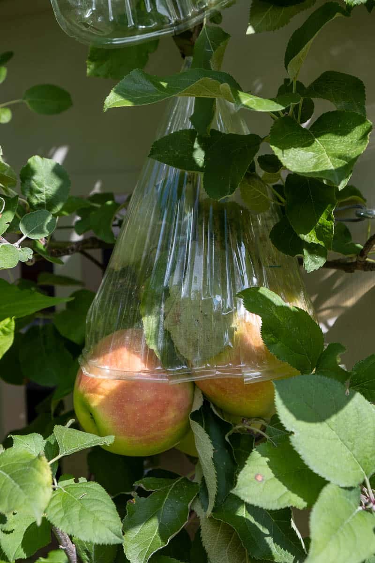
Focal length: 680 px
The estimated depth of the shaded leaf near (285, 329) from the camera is 41.0 cm.
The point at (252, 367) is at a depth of 44.2 cm.
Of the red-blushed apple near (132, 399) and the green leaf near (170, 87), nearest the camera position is the green leaf.
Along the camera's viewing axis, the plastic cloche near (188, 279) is 46.0 cm out.
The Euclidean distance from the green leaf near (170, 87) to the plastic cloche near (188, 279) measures 13.5 cm.
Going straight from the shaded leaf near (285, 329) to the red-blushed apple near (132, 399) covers 11.2 cm.
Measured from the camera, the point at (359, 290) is 59.1 cm away.
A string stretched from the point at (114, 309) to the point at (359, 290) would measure 23.0 cm.
